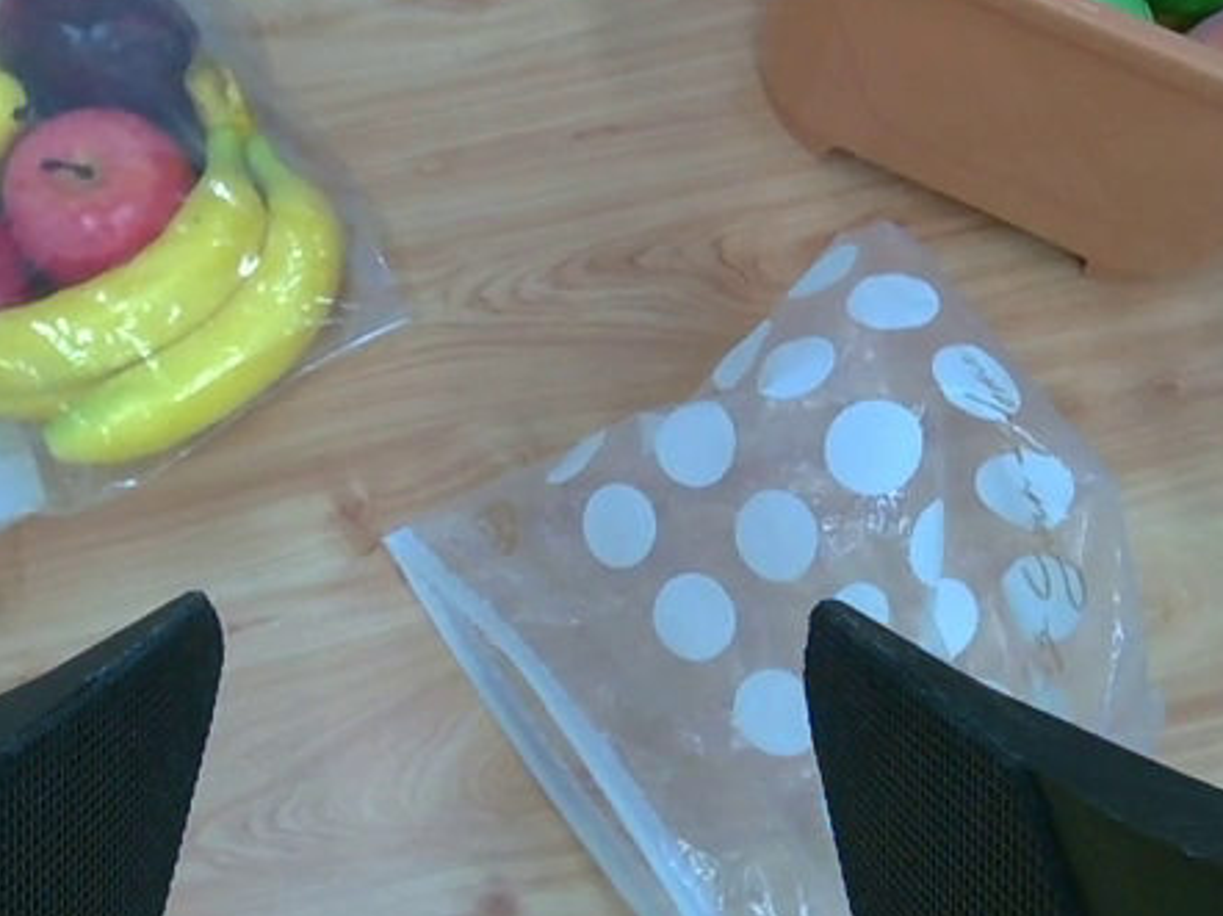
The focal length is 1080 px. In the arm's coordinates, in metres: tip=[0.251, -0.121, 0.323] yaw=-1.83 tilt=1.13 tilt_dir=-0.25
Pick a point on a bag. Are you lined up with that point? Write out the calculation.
Bag: pixel (37, 233)
Spot straight below the gripper: (523, 720)
Offset right in the picture ≈ -0.196 m
Offset up in the picture ≈ 0.186 m
Picture right, in the arm's axes = (cos(yaw), sin(yaw)) = (cos(-1.83), sin(-1.83)) = (-0.256, -0.967)
Picture up, in the arm's axes = (-sin(yaw), cos(yaw)) = (0.967, -0.256)
Move = offset right × picture right + offset up × picture up = -0.196 × (-0.256, -0.967) + 0.186 × (0.967, -0.256) = (0.230, 0.142) m
New position = tip + move = (0.251, -0.121) + (0.230, 0.142) = (0.481, 0.021) m
Distance to move = √(0.230² + 0.142²) = 0.270 m
Lined up (within 0.02 m)? 0.270 ≥ 0.02, so no
